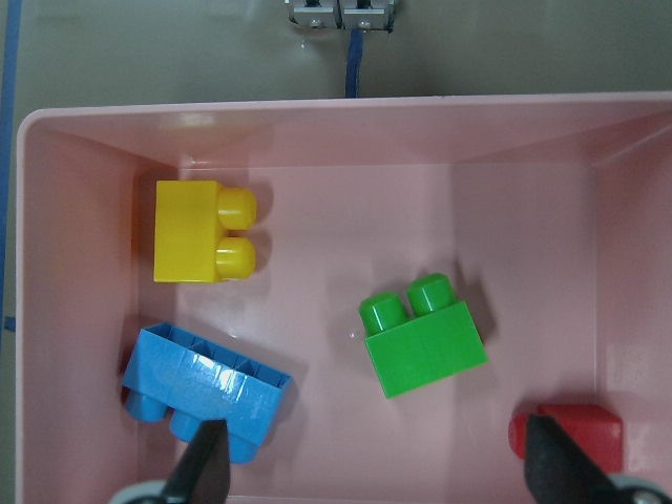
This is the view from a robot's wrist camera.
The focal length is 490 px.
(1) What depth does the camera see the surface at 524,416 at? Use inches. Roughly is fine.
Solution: About 12 inches.
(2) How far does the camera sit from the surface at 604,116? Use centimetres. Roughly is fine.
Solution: About 22 centimetres.
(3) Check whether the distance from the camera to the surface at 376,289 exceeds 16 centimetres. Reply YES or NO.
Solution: YES.
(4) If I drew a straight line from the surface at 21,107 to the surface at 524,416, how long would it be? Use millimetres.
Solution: About 396 millimetres.
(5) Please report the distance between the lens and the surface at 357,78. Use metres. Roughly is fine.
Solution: About 0.32 metres.
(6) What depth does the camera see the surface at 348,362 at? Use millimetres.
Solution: About 316 millimetres.
